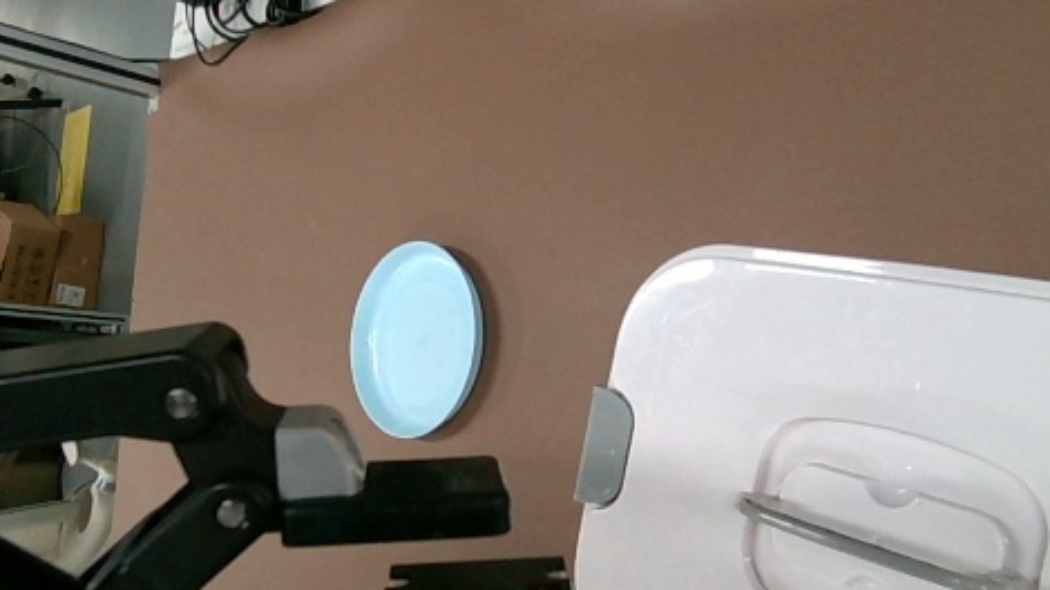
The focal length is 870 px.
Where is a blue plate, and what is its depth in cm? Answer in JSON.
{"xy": [416, 340], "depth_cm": 80.9}
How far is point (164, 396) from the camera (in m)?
0.139
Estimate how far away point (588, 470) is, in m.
0.476
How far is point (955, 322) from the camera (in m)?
0.360
